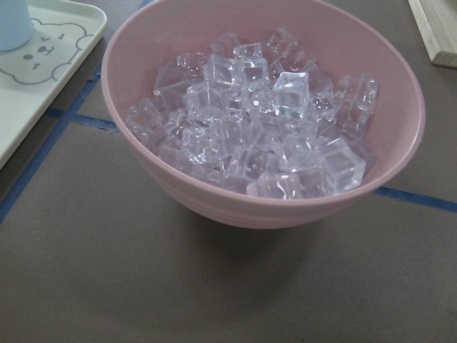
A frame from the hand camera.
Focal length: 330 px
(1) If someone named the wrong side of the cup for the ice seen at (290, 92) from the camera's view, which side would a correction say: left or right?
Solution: Right.
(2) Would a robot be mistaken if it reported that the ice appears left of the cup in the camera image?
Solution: Yes.
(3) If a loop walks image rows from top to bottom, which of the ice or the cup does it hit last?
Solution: The ice.
